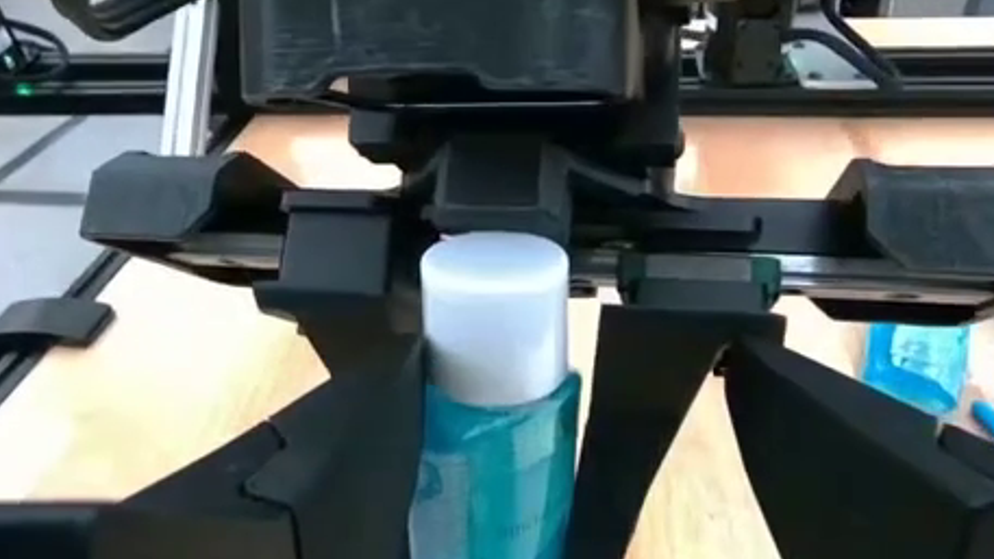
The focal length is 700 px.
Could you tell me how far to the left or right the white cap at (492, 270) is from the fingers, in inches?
Left by 0.5 in.

